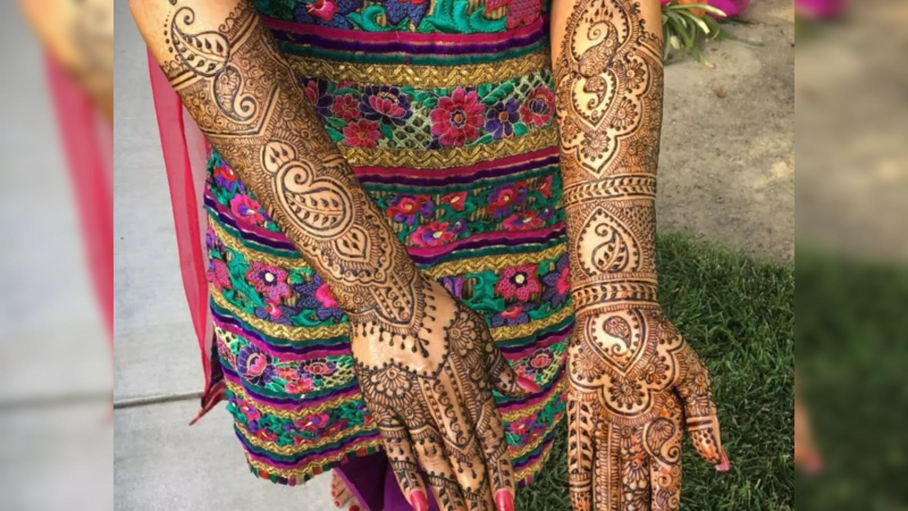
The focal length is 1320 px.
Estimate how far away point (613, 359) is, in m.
1.145
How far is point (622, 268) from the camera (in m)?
1.186
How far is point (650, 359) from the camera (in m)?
1.140
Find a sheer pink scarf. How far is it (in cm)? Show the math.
Pixel: (186, 216)
Endpoints: (151, 57), (211, 406)
Size in pixels = √((211 - 151)² + (406 - 57)²) = 354 px
Physical size ≈ 42.0 cm
Distance = focal length × physical size / size in pixels = 1320 × 42.0 / 354 = 156.6 cm
